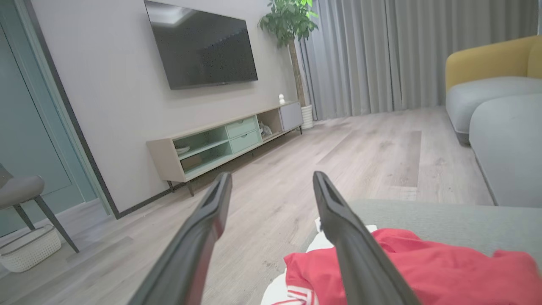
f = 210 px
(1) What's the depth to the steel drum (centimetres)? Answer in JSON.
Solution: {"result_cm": null}
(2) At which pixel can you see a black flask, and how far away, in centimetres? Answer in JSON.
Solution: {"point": null, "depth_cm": null}
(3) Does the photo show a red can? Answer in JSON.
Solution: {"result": false}
